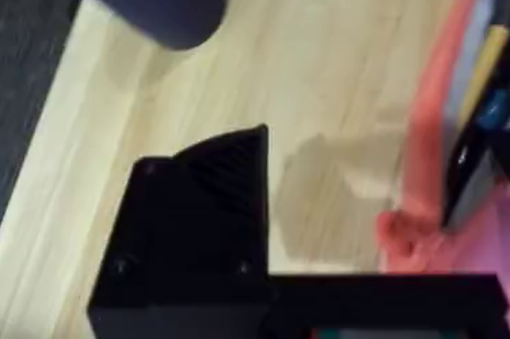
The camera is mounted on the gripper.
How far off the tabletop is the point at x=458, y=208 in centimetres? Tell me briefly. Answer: It's 9.0 cm up.
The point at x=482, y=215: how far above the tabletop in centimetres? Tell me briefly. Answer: Its height is 8.8 cm.
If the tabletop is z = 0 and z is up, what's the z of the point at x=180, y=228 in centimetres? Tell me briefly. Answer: Its height is 20.4 cm.
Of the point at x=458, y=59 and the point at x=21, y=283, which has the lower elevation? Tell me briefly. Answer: It's the point at x=21, y=283.
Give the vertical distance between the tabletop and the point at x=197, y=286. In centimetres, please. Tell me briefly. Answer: Its height is 21.7 cm.
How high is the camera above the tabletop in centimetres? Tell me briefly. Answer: It's 30.7 cm up.
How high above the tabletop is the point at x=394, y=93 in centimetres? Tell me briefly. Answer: It's 0.0 cm up.
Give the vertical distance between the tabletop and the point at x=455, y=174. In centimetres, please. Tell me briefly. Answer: Its height is 8.5 cm.
